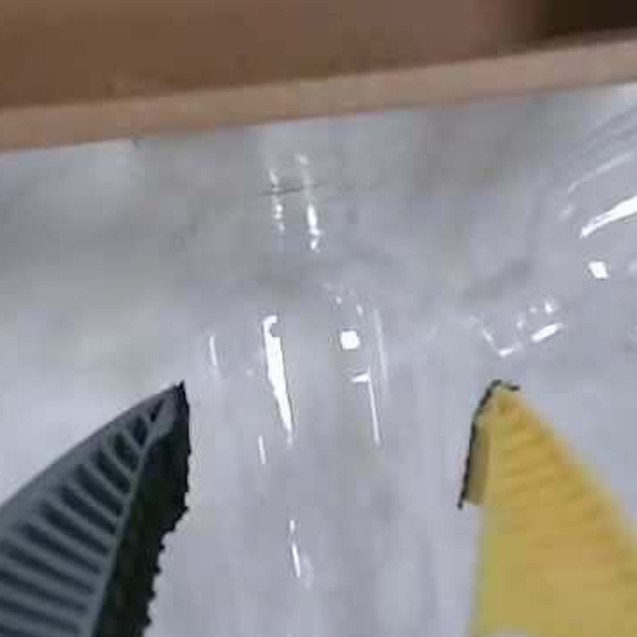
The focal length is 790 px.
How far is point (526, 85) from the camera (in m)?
0.10
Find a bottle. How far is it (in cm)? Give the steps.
Location: (311, 447)
Opposite edges: (205, 419), (416, 410)
Size in the image = sqrt((416 - 205)**2 + (419 - 410)**2) = 211 px
Physical size ~ 4.3 cm
Distance from the camera = focal length * physical size / size in the image = 790 * 4.3 / 211 = 16.1 cm
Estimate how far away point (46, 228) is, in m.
0.15
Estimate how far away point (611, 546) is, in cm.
9.5
